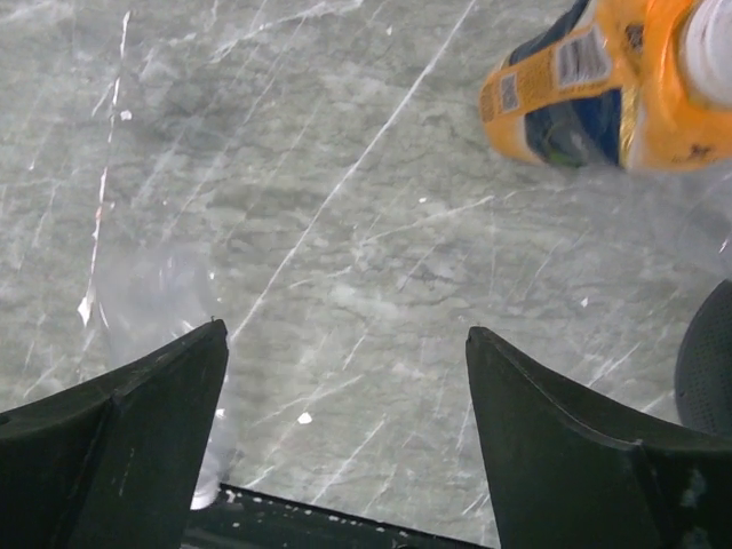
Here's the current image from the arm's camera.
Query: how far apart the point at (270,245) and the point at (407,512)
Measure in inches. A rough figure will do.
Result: approx. 9 inches
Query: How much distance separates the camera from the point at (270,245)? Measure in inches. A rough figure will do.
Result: approx. 13 inches
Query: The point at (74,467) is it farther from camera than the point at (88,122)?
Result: no
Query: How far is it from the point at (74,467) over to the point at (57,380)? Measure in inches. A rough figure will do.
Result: approx. 14 inches
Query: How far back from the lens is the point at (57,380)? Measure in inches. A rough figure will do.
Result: approx. 15 inches
